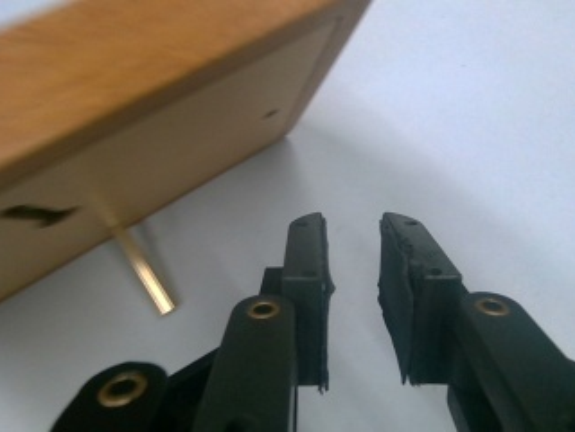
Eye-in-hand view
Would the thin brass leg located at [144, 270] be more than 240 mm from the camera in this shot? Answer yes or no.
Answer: no
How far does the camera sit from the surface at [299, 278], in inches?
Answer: About 3.0 in from the camera.
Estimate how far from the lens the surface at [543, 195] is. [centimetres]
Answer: I'd estimate 17.3 cm.
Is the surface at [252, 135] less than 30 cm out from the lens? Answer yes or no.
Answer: yes
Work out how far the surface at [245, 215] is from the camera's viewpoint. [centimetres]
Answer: Around 18.2 cm.
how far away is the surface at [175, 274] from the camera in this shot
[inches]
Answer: Maybe 6.8 in.
